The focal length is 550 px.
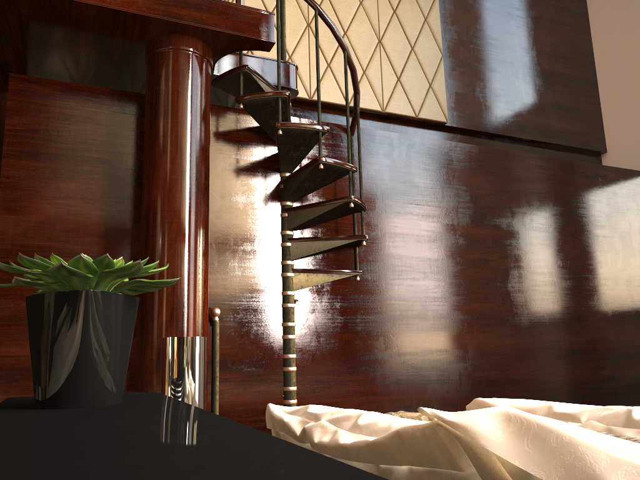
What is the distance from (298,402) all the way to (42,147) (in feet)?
5.89

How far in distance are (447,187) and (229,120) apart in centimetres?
147

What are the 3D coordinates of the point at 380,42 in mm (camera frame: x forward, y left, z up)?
(4341, -472, 1549)

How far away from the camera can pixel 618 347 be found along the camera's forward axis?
3.98 m

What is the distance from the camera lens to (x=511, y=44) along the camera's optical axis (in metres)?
4.98

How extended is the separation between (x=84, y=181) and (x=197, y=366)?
6.09 ft

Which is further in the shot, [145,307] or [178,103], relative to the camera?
[178,103]

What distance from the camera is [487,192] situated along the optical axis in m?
3.74

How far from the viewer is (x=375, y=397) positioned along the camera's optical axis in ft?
10.2

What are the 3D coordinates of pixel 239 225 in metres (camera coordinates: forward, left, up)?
(2.97, 0.43, 0.08)

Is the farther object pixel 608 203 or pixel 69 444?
pixel 608 203

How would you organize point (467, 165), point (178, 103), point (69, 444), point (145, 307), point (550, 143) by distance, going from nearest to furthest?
1. point (69, 444)
2. point (145, 307)
3. point (178, 103)
4. point (467, 165)
5. point (550, 143)

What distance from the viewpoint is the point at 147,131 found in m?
2.58

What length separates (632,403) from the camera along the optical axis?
155 inches

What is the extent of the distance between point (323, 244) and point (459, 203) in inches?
43.5

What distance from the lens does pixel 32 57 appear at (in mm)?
2784

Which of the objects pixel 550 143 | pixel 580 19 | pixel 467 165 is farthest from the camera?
pixel 580 19

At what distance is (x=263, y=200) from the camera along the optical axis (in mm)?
3059

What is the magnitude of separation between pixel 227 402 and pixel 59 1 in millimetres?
1979

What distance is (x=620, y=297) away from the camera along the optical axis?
408cm

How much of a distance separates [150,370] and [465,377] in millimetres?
1938

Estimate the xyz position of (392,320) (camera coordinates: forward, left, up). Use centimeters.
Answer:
(325, -42, -47)

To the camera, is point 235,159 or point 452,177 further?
point 452,177
